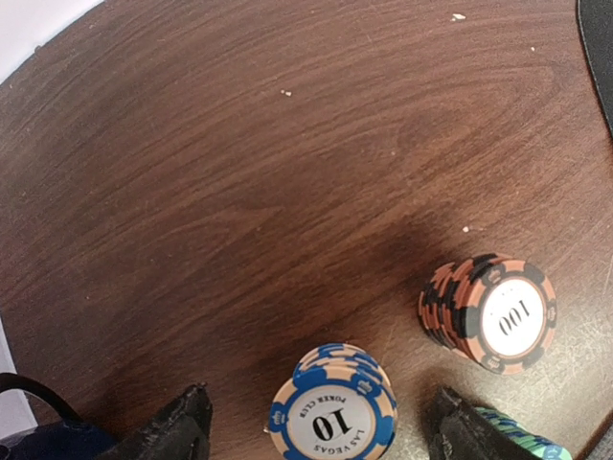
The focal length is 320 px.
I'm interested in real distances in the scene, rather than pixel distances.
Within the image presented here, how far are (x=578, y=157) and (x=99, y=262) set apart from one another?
275 millimetres

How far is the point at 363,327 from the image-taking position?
0.134m

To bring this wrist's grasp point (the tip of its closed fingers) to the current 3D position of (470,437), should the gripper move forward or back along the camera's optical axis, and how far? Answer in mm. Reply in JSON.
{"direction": "back", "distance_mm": 31}

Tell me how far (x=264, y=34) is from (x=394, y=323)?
0.561ft

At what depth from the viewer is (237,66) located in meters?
0.158

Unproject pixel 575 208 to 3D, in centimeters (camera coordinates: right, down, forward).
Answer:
(14.4, -1.7, 13.9)

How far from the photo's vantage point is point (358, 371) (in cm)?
9.6

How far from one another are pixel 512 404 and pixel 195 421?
143 mm

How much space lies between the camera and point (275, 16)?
163 millimetres

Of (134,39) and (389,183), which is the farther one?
(134,39)

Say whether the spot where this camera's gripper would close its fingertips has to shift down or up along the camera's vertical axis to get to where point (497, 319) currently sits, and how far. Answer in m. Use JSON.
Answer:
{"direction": "up", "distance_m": 0.026}

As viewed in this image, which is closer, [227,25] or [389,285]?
[389,285]

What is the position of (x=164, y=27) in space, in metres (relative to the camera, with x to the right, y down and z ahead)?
(-0.100, -0.141, 0.167)

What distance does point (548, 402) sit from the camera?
0.123 m

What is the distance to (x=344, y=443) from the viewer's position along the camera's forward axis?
0.288 ft

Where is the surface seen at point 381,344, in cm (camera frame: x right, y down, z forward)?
(2.9, 4.5, 13.3)

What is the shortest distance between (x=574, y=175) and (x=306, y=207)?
0.504 ft

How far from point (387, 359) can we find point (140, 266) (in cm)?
12.4

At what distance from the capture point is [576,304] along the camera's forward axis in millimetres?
131

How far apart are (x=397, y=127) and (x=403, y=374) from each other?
115 mm

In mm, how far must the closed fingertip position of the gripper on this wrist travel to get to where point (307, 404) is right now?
4

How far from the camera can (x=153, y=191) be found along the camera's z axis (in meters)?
0.148

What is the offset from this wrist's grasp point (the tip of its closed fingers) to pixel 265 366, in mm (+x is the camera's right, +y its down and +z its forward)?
(-23, 3, 40)

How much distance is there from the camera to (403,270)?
0.137 meters

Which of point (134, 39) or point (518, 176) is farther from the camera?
point (134, 39)
